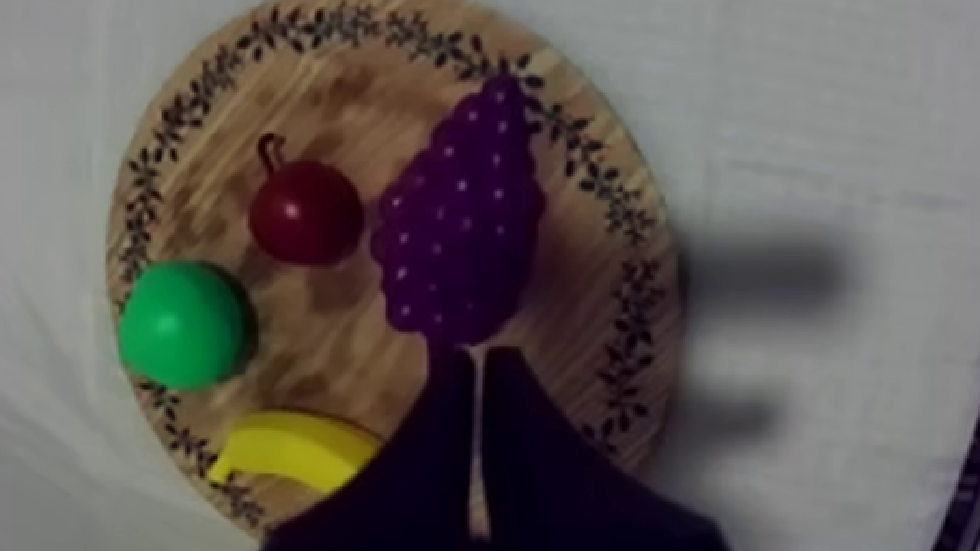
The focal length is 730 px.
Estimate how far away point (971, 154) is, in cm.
27.5
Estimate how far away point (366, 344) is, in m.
0.370
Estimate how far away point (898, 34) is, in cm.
28.1
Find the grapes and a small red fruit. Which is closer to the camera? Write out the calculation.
Grapes: pixel (463, 223), depth ≈ 29.5 cm
Small red fruit: pixel (303, 213), depth ≈ 32.6 cm
Depths: 29.5 < 32.6
Answer: grapes
